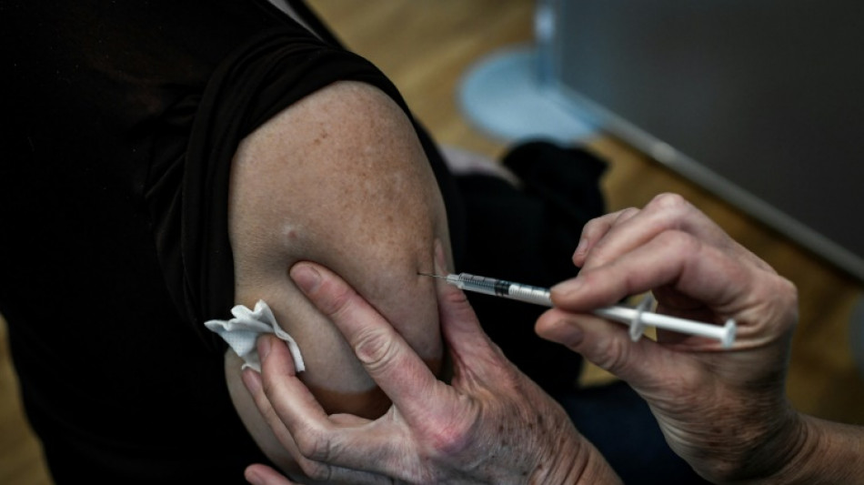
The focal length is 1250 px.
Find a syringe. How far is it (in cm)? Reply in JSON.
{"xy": [607, 311], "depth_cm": 58.9}
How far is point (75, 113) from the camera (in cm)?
65.5
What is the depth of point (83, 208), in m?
0.68
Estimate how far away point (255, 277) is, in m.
0.66
